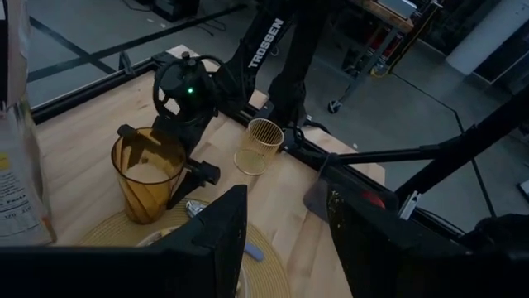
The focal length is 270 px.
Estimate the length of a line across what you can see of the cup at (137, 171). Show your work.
True size ≈ 8.7 cm
Edge pixels: (112, 161), (172, 187)
Size in the image = √((172 - 112)² + (187 - 161)²) = 65 px
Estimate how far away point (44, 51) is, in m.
1.776
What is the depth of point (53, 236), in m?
0.366
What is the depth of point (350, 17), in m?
3.150
